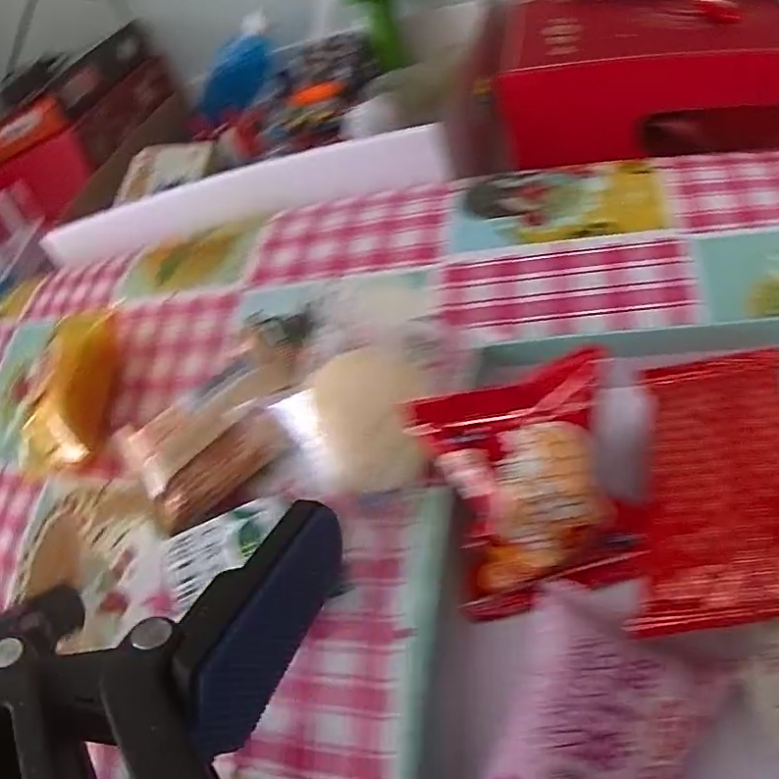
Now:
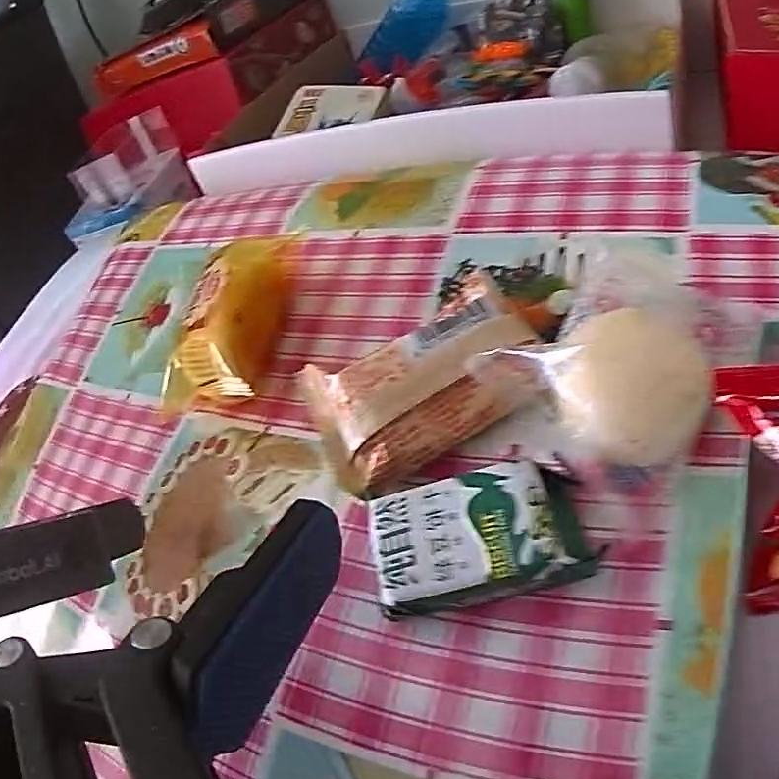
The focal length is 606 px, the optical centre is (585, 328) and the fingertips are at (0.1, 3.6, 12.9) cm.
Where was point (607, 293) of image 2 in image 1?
[354, 335]
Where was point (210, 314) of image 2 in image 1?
[49, 388]
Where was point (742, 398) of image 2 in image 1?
[435, 426]
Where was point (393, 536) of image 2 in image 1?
[183, 567]
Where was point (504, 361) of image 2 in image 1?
[259, 409]
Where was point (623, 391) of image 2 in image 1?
[348, 427]
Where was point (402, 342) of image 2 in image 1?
[185, 400]
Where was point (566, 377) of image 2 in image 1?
[302, 418]
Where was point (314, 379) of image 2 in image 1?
[126, 439]
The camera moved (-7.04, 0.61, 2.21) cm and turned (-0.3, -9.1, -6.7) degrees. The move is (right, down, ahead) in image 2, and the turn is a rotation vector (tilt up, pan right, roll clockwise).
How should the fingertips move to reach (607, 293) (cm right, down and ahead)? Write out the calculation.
Same point in image 1: (354, 335)
Lens distortion: too large to triangulate
Estimated depth ≈ 23.2 cm
Right of the camera = (x - centre x) · depth / focal length = (607 - 585) · 23.2 / 606 = 0.8 cm
Down from the camera = (y - centre y) · depth / focal length = (293 - 328) · 23.2 / 606 = -1.3 cm
From the fingertips = (right, down, depth) - fingertips = (0.8, -1.3, 23.2) - (0.1, 3.6, 12.9) = (0.7, -4.9, 10.3) cm
Would closing now pinch that exact spot? no
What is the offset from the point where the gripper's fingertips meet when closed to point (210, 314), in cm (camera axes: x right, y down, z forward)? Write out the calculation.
Same point in image 1: (49, 388)
Lens distortion: too large to triangulate
Estimated depth ≈ 24.0 cm
Right of the camera ≈ -17.3 cm
Down from the camera ≈ -0.7 cm
From the fingertips = (right, down, depth) - fingertips = (-17.3, -0.7, 24.0) - (0.1, 3.6, 12.9) = (-17.4, -4.3, 11.1) cm
Would closing now pinch that exact spot? no
